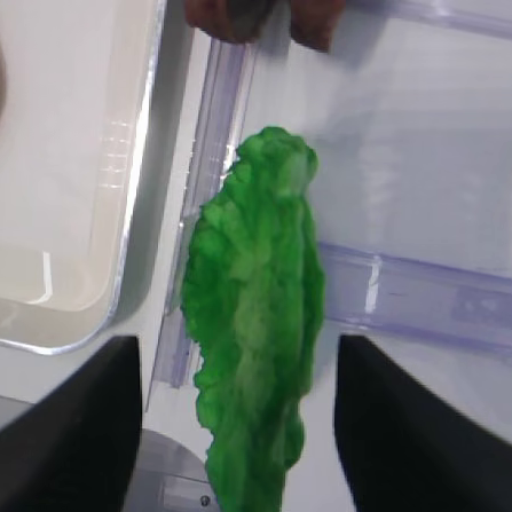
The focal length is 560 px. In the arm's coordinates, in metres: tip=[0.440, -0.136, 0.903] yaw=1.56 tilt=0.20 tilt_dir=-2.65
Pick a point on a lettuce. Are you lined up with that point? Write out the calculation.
Lettuce: at (258, 345)
Spot straight below the gripper: (247, 327)
Offset right in the picture: about 0.003 m
Offset up in the picture: about -0.003 m
Picture right, in the arm's axes = (cos(yaw), sin(yaw)) = (cos(1.56), sin(1.56)) = (0.011, 1.000)
Picture up, in the arm's axes = (-sin(yaw), cos(yaw)) = (-1.000, 0.011)
Move = offset right * picture right + offset up * picture up = 0.003 * (0.011, 1.000) + (-0.003) * (-1.000, 0.011) = (0.003, 0.003) m
Target = tip + move = (0.440, -0.136) + (0.003, 0.003) = (0.443, -0.133) m
Distance to move = sqrt(0.003^2 + 0.003^2) = 0.004 m
Lined up (within 0.02 m)? 0.004 < 0.02, so yes
